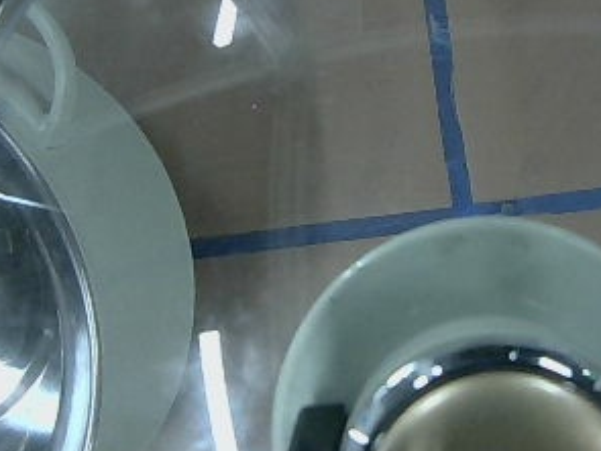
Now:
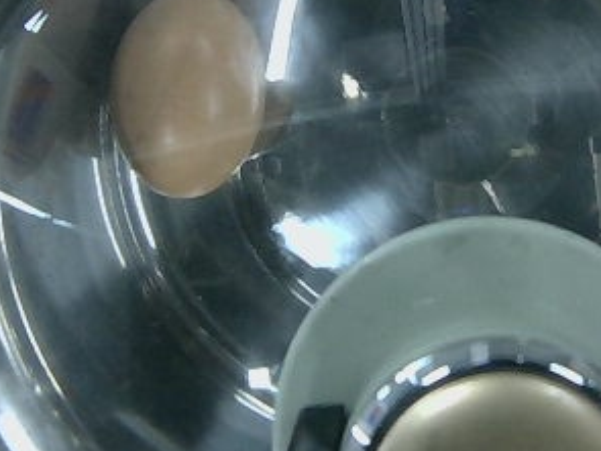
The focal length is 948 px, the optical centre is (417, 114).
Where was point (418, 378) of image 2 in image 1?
moved
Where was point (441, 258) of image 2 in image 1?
moved
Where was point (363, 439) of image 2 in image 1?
moved
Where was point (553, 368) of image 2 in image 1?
moved
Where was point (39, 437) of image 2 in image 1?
out of view
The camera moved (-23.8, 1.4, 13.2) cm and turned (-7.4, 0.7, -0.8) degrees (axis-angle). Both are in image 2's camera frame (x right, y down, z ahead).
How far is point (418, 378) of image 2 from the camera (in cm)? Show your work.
In image 1: it moved, so can't triangulate
Depth by eye ≈ 13.7 cm
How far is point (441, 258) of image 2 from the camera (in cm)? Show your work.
In image 1: it moved, so can't triangulate
Depth by eye ≈ 15.7 cm
